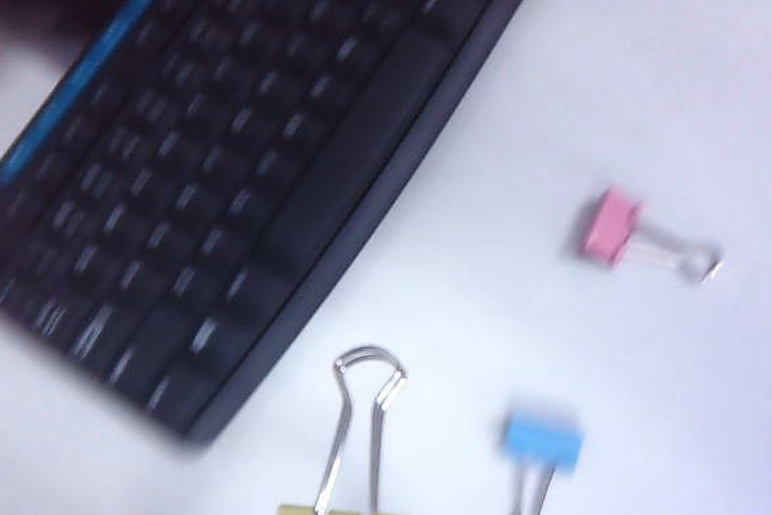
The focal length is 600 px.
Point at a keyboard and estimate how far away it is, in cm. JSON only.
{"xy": [196, 185], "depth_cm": 23.2}
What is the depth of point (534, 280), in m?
0.23
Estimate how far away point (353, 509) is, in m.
0.23
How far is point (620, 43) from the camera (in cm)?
24.5
